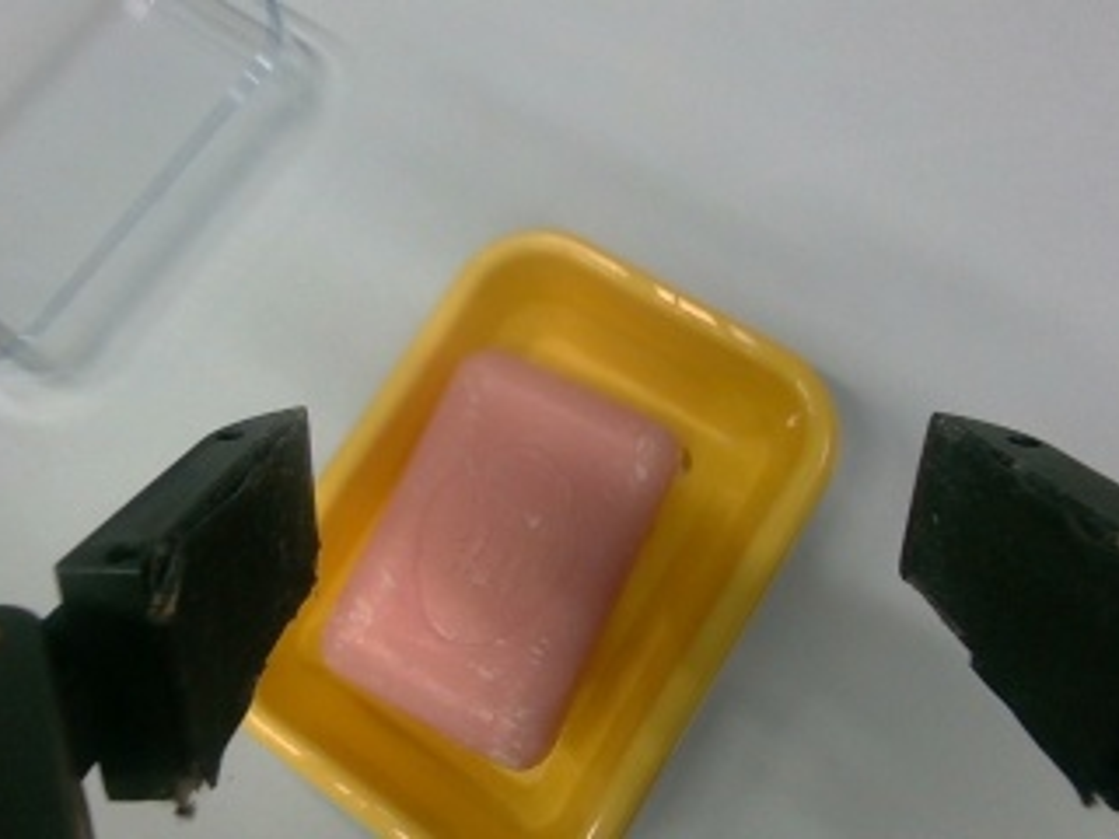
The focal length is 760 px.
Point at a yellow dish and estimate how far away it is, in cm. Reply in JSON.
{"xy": [547, 302], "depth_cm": 18.6}
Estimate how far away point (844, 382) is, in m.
0.197
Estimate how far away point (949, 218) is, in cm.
20.4
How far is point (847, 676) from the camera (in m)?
0.180
